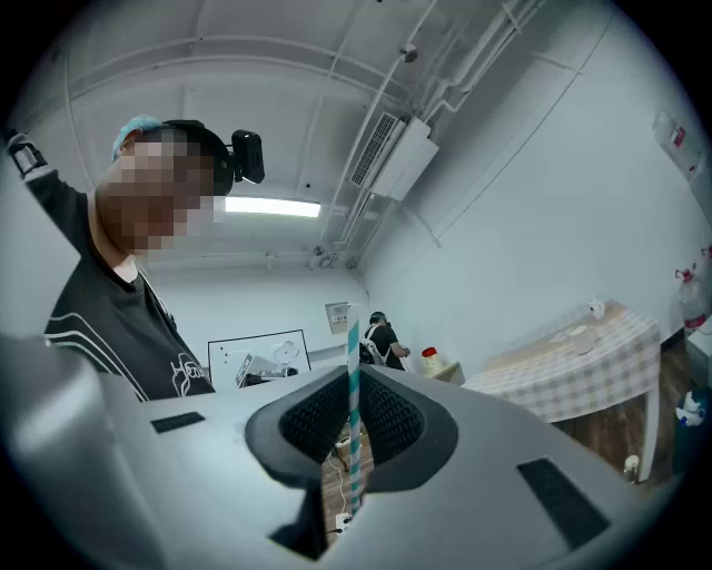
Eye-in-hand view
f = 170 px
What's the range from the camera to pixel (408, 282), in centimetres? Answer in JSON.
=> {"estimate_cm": 191.1}
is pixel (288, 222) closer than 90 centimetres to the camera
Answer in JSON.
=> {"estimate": false}
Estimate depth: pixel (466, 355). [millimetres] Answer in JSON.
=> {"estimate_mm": 1342}
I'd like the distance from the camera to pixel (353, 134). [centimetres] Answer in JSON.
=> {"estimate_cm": 128.3}
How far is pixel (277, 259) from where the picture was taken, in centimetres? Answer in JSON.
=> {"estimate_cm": 219.6}
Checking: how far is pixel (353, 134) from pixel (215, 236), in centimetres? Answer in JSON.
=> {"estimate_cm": 189.7}
